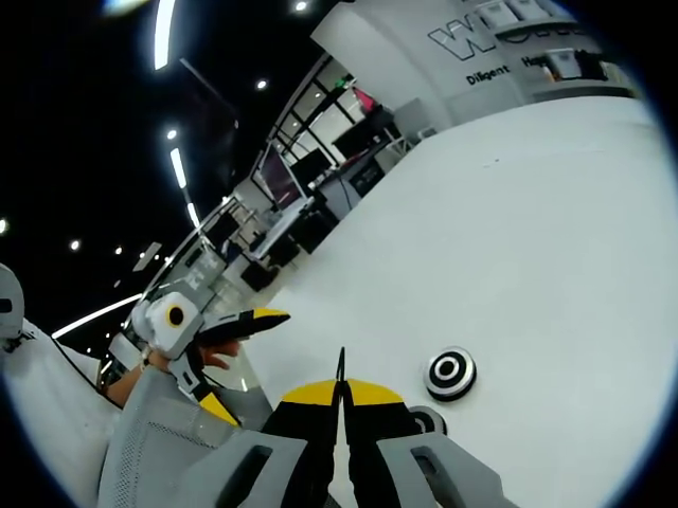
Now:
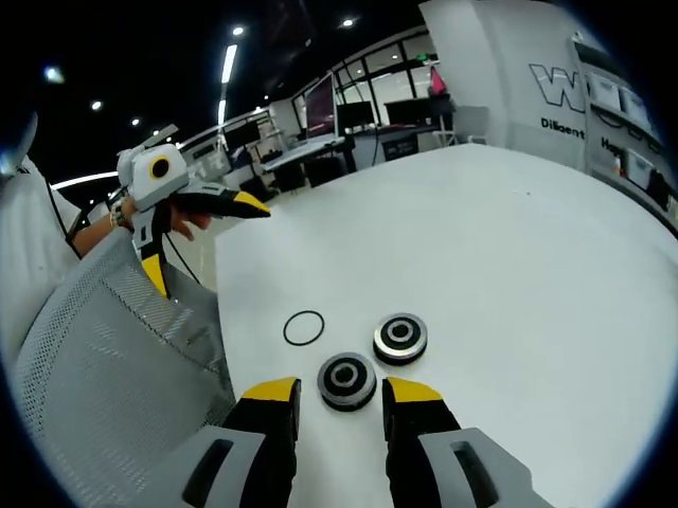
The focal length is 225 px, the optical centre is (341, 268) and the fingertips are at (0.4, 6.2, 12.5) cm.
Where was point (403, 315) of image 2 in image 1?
[443, 352]
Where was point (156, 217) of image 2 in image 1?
[190, 361]
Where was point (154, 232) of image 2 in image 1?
[196, 374]
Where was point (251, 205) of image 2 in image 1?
[271, 315]
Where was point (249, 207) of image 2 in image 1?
[270, 318]
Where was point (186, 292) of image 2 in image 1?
[244, 406]
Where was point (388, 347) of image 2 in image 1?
[442, 388]
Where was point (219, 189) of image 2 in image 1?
[236, 315]
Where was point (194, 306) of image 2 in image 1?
[254, 413]
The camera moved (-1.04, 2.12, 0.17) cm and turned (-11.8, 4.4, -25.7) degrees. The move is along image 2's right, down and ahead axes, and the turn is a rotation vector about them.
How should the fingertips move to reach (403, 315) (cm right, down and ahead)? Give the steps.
Same point in image 1: (443, 352)
Lens distortion: too large to triangulate
Depth by eye ≈ 17.7 cm
Right of the camera ≈ 5.0 cm
Down from the camera ≈ 3.9 cm
Offset = (right, down, depth) - fingertips = (5.0, 3.9, 17.7) - (0.4, 6.2, 12.5) = (4.6, -2.3, 5.2) cm
Between the fingers? no
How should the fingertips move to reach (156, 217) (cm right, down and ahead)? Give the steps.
Same point in image 1: (190, 361)
Lens distortion: too large to triangulate
Depth by eye ≈ 18.2 cm
Right of the camera ≈ -20.7 cm
Down from the camera ≈ -5.7 cm
Offset = (right, down, depth) - fingertips = (-20.7, -5.7, 18.2) - (0.4, 6.2, 12.5) = (-21.1, -11.9, 5.7) cm
Between the fingers? no
